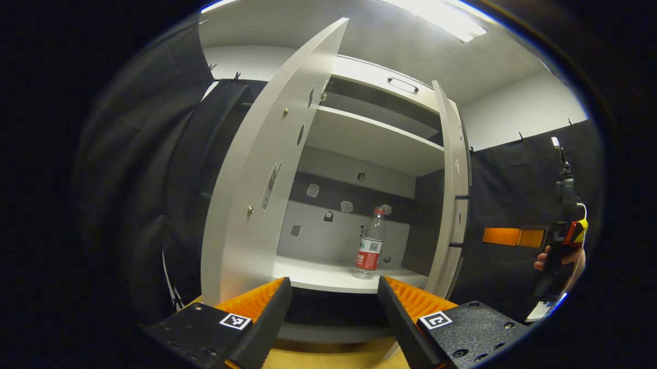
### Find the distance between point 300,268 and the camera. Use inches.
16.7 in.

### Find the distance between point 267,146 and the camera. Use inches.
5.4 in.

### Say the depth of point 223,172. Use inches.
3.9 in.

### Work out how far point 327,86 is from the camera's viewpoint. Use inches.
19.2 in.

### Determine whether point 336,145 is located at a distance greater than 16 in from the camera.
Yes.

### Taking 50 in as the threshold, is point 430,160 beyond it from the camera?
No.

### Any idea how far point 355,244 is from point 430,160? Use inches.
16.9 in.

